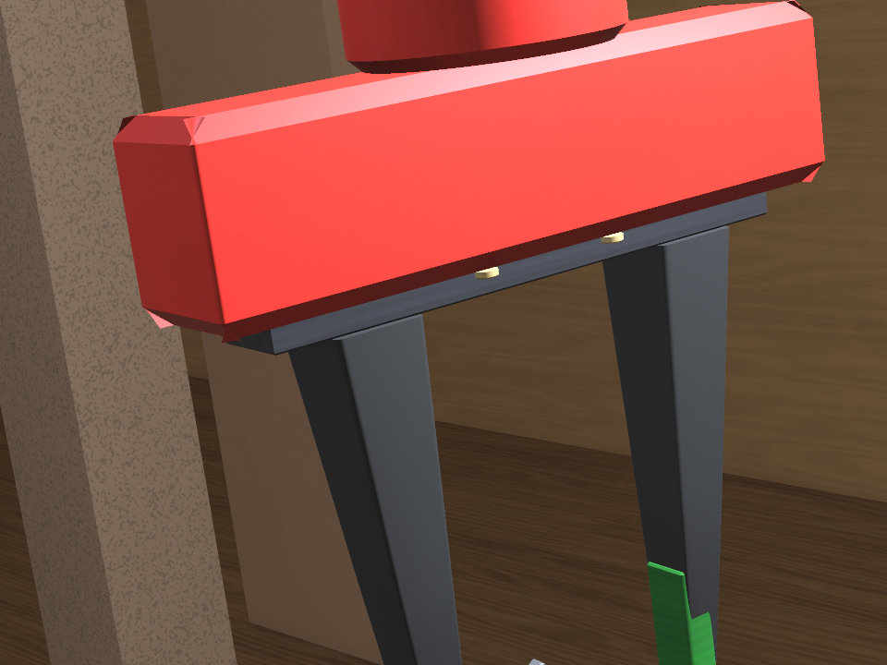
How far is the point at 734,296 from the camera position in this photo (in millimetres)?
3286

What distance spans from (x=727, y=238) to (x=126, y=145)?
0.463 feet

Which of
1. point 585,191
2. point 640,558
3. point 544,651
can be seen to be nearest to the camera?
point 585,191

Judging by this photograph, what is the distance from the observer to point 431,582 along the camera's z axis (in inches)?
14.25

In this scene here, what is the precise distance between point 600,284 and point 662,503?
315.3 cm

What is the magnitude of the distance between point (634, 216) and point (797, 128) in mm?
51

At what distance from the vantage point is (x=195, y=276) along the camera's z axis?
0.321 meters

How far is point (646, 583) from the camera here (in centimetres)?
291.0

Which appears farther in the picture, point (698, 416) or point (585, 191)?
point (698, 416)

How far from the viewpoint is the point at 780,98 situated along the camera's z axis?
393 mm

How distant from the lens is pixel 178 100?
2735mm

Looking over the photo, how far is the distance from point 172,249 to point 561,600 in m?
2.611

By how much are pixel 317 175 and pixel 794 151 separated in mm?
127

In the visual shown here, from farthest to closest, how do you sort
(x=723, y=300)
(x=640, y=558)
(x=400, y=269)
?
(x=640, y=558) → (x=723, y=300) → (x=400, y=269)

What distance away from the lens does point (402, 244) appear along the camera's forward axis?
13.31 inches

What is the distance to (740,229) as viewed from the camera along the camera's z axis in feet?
10.609

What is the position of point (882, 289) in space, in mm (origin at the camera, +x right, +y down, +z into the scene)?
(762, -75, 3027)

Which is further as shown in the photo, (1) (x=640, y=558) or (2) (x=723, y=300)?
(1) (x=640, y=558)

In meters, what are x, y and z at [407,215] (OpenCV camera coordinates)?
(-0.007, -0.023, 0.338)

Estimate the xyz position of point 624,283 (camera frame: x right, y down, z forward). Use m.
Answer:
(0.041, -0.011, 0.399)

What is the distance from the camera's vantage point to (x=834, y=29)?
116.93 inches

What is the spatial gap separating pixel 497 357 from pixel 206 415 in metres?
0.918
